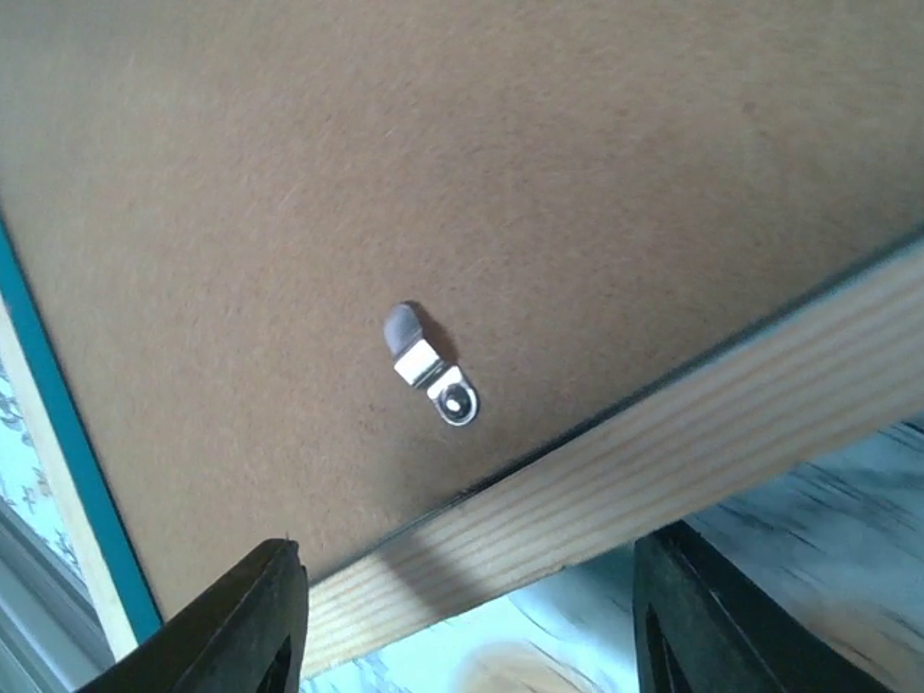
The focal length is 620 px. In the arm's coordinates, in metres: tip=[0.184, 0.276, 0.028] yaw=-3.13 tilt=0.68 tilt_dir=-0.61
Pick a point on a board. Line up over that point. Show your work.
Board: pixel (393, 173)
Where the gripper would land: (471, 555)
Offset right in the picture: about -0.020 m
Offset up in the picture: about 0.066 m
Picture right, in the arm's axes = (cos(yaw), sin(yaw)) = (cos(-3.13), sin(-3.13)) = (-1.000, -0.012)
Picture up, in the arm's axes = (-sin(yaw), cos(yaw)) = (0.012, -1.000)
Move = offset right * picture right + offset up * picture up = -0.020 * (-1.000, -0.012) + 0.066 * (0.012, -1.000) = (0.021, -0.066) m
Goal = tip + move = (0.184, 0.276) + (0.021, -0.066) = (0.205, 0.210) m
Distance to move = sqrt(0.021^2 + (-0.066)^2) = 0.069 m
Already lined up (within 0.02 m)? 0.069 >= 0.02, so no
